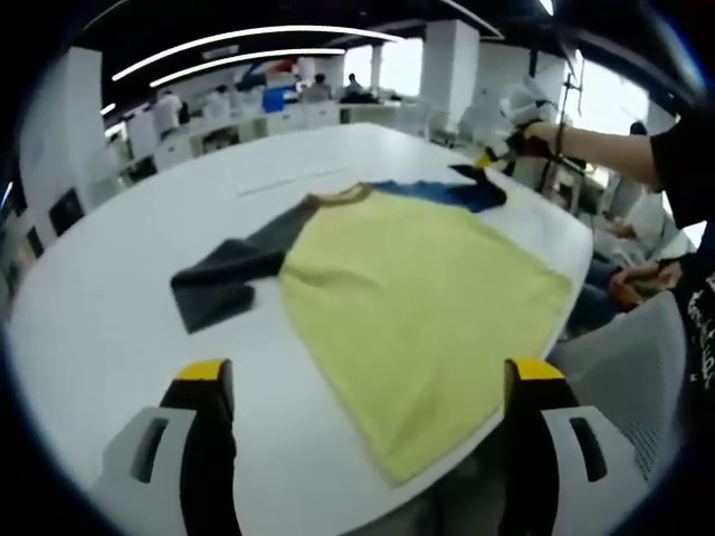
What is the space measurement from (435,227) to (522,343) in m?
0.222

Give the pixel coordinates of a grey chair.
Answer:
(626, 380)

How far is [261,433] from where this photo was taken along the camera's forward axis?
14.6 centimetres

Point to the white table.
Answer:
[101,324]

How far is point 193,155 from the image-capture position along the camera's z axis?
5.254 ft

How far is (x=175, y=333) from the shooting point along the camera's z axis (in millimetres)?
204

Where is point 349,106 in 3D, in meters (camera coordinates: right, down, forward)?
(-0.189, -1.744, 2.240)

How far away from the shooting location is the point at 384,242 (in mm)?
329

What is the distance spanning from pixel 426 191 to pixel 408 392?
39.4cm

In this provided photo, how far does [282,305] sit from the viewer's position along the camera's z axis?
0.250 metres

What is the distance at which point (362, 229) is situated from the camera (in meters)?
0.351

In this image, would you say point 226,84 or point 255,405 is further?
point 226,84

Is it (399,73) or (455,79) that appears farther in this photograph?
(399,73)

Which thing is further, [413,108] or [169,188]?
[413,108]

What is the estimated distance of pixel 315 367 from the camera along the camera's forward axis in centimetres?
19.9

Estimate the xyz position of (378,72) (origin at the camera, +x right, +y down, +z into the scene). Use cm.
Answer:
(29.0, -456.1, 432.7)

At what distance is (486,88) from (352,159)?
446.5 centimetres

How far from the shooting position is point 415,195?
0.440m

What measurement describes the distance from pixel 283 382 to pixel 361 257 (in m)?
0.179
